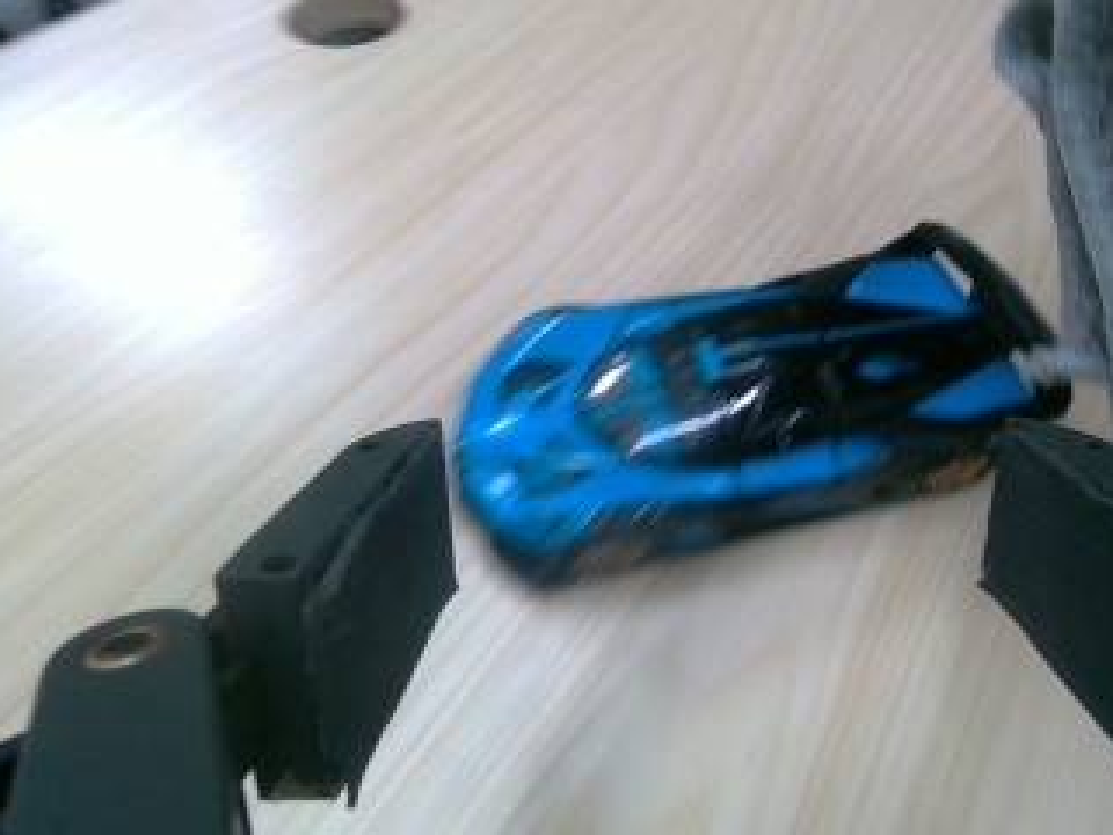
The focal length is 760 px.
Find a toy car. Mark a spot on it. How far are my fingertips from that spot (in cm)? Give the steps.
Where the fingertips would meet: pixel (708, 468), depth ≈ 11.4 cm
Toy car: pixel (683, 422), depth ≈ 17.6 cm
Forward = object depth - fingertip depth = 17.6 - 11.4 = 6.2 cm
Right of the fingertips ≈ 0.0 cm
Down from the fingertips ≈ -0.6 cm
Straight-line distance = sqrt(forward^2 + right^2 + down^2) = sqrt(6.2^2 + 0.0^2 + (-0.6)^2) = 6.2 cm
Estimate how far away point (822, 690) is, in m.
0.17
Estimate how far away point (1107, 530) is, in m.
0.07
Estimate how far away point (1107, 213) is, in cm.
14.2
